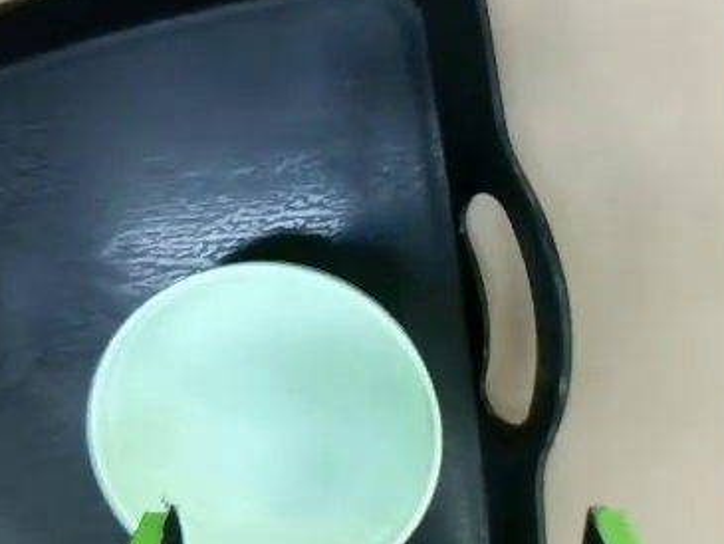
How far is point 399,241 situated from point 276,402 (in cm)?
7.2

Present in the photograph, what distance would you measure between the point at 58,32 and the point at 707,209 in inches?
10.07

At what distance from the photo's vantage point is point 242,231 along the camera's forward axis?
10.35 inches

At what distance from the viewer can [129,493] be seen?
224mm

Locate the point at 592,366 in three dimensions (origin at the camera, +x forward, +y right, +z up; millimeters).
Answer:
(268, 89, -36)

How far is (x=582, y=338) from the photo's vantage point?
0.873 feet

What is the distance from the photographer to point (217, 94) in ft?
0.836

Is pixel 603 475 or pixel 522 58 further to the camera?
pixel 603 475

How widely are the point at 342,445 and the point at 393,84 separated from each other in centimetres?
12.7

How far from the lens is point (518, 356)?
264mm

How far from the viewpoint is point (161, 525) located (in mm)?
124

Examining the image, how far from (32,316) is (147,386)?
0.079 m

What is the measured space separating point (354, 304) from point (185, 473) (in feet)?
0.285

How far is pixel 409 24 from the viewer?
247 mm

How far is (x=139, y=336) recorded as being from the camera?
0.724 ft

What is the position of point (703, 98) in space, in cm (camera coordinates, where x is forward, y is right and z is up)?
(24.7, 12.8, 6.7)

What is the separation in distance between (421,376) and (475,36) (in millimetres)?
112

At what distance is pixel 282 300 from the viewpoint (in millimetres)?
224

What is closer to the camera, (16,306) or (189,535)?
(189,535)

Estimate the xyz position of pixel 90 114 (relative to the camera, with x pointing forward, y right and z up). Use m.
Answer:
(0.258, -0.104, 0.061)
